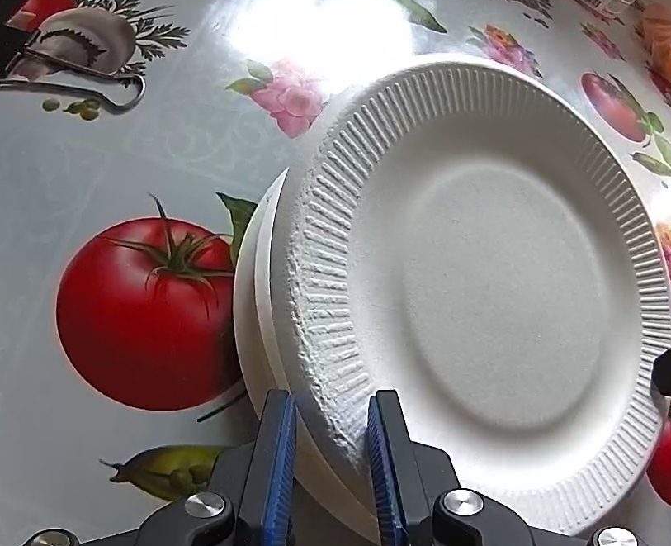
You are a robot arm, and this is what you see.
the spot at (593, 186) z distance from camera - 19 centimetres
the tablecloth near (298, 13) distance from viewpoint - 25 centimetres
camera depth of the spot at (463, 37) - 30 centimetres
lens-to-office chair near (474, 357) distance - Not in view
